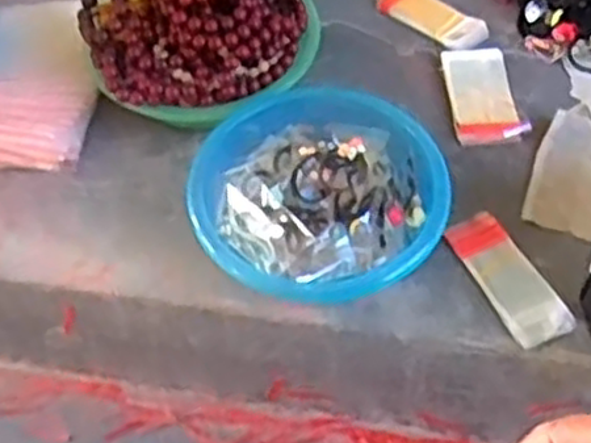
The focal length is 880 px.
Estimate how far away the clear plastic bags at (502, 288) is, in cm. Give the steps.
Opposite edges: (469, 219), (552, 340)
True span ≈ 13.2 cm
Apparent span = √((552 − 469)² + (340 − 219)²) = 147 px
Distance = focal length × true span / apparent span = 880 × 13.2 / 147 = 79.0 cm
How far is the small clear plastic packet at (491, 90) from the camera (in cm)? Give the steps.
Opposite edges: (475, 49), (495, 142)
True span ≈ 10.1 cm
Apparent span = √((495 − 475)² + (142 − 49)²) = 95 px
Distance = focal length × true span / apparent span = 880 × 10.1 / 95 = 93.6 cm
